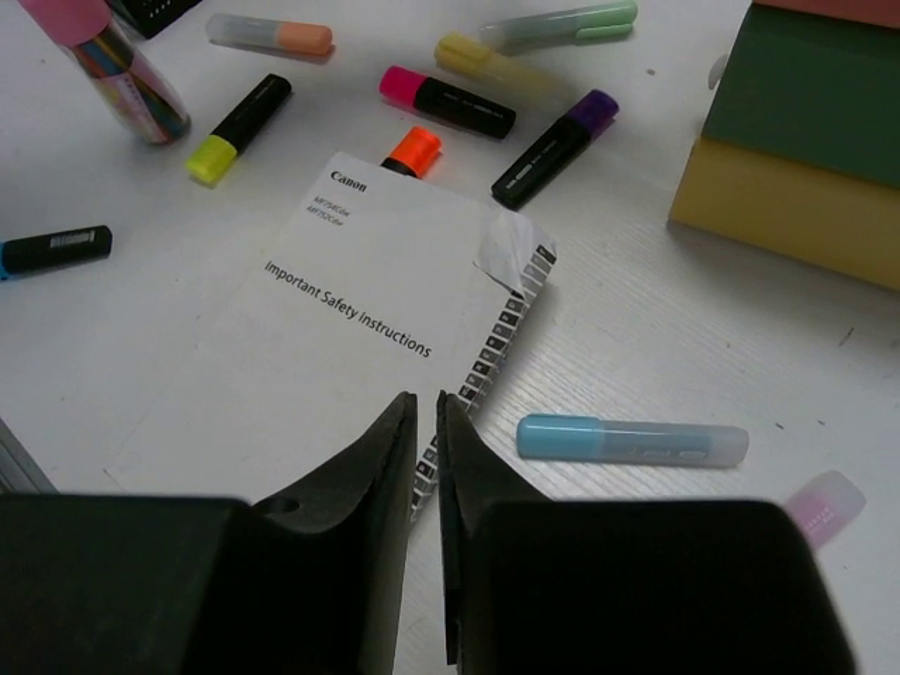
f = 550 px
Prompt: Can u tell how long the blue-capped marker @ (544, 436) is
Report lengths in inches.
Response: 4.6 in.

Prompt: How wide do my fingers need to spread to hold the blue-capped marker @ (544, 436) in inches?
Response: 0.8 in.

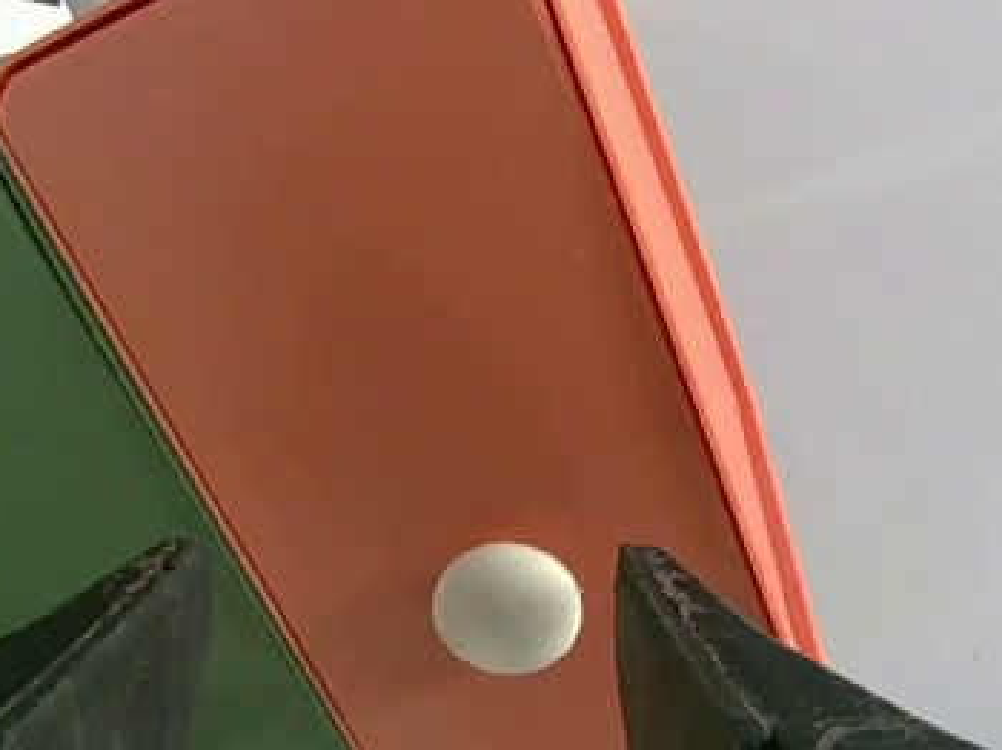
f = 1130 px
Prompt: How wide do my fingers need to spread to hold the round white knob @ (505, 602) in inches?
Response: 0.8 in.

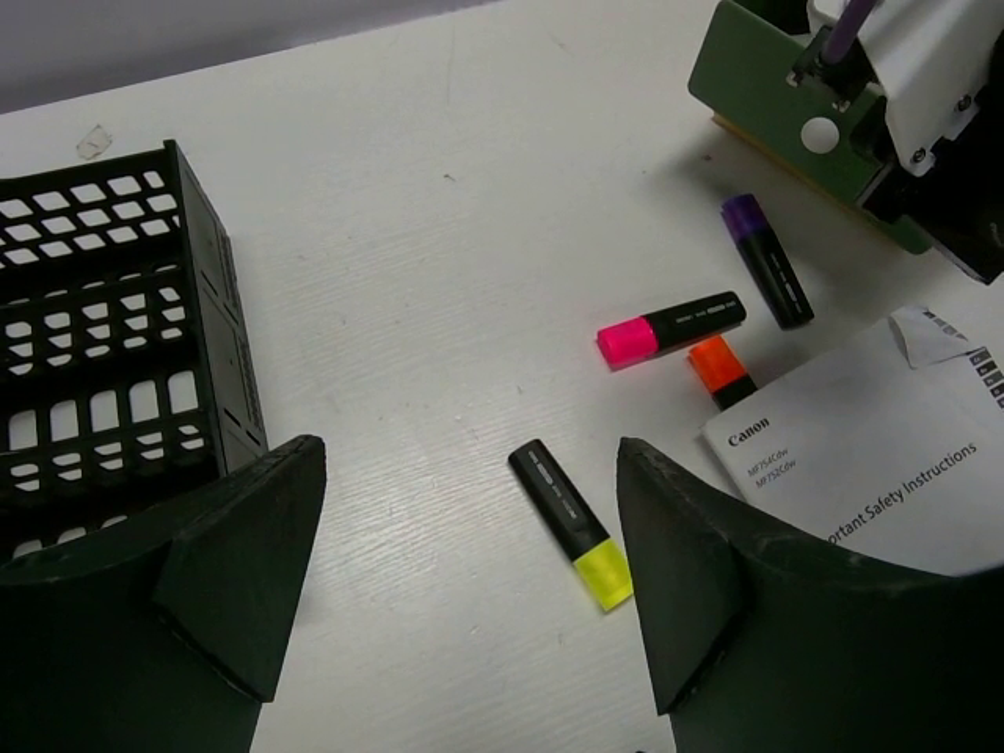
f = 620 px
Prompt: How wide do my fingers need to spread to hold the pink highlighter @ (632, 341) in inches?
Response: 1.1 in.

